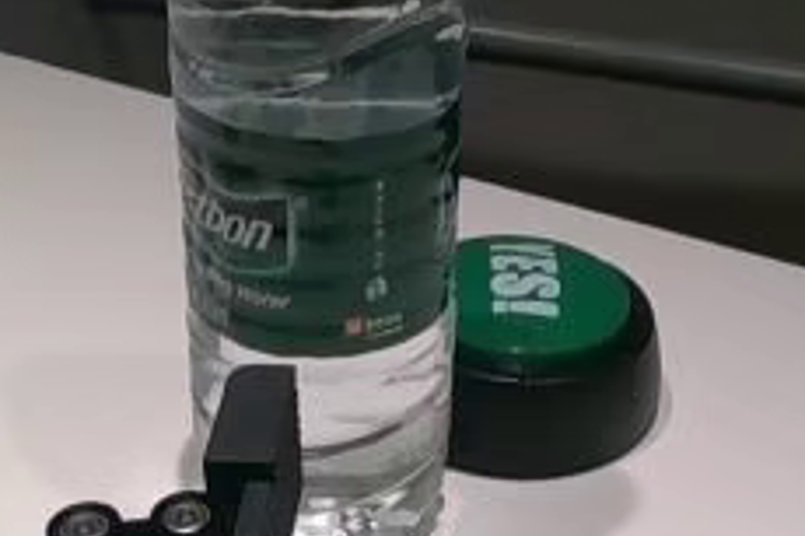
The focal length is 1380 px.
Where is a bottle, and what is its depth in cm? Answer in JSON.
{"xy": [316, 50], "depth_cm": 26.4}
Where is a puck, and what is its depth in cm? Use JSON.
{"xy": [540, 327], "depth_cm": 37.4}
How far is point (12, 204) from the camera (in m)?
0.486
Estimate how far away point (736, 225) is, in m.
1.001
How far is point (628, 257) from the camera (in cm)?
48.4
